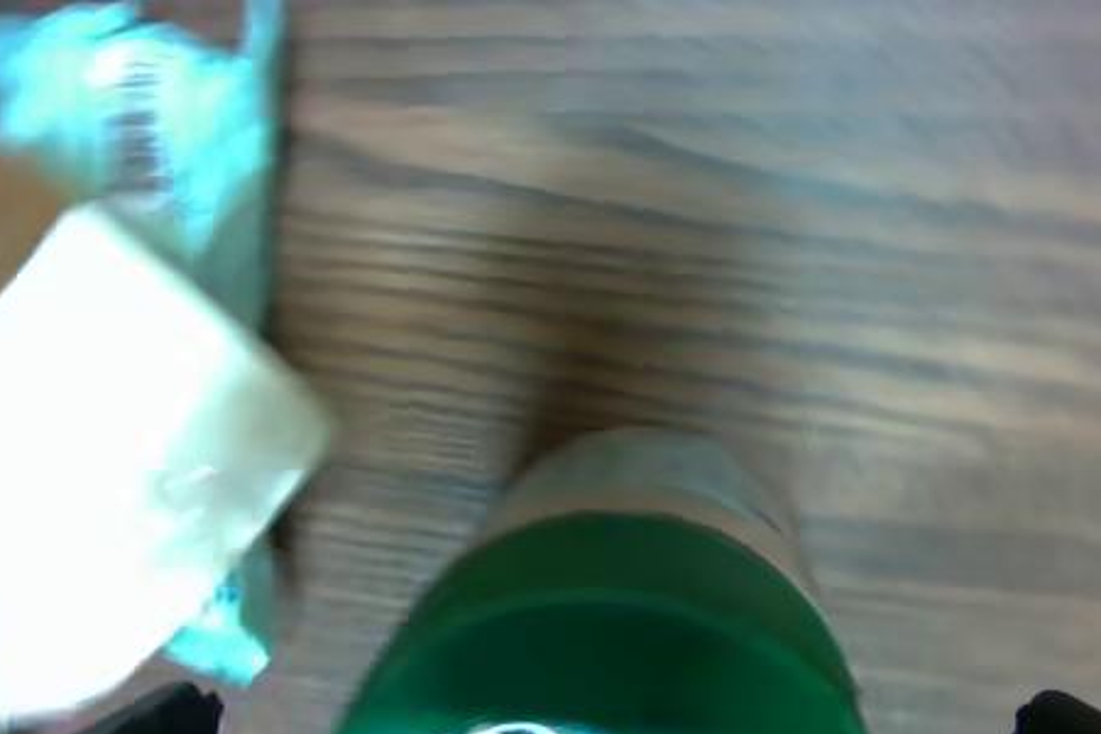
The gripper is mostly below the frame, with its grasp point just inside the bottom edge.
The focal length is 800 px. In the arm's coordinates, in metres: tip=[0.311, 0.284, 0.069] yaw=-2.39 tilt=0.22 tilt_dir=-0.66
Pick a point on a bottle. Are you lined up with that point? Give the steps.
Bottle: at (605, 710)
Spot straight below the gripper: (634, 727)
Offset right in the picture ~ -0.003 m
Offset up in the picture ~ 0.012 m
Picture right, in the arm's axes = (cos(yaw), sin(yaw)) = (cos(-2.39), sin(-2.39)) = (-0.731, -0.683)
Picture up, in the arm's axes = (-sin(yaw), cos(yaw)) = (0.683, -0.731)
Move = offset right * picture right + offset up * picture up = -0.003 * (-0.731, -0.683) + 0.012 * (0.683, -0.731) = (0.010, -0.007) m
New position = tip + move = (0.311, 0.284) + (0.010, -0.007) = (0.321, 0.277) m
Distance to move = sqrt(0.010**2 + (-0.007)**2) = 0.012 m
Lined up (within 0.02 m)? 0.012 < 0.02, so yes
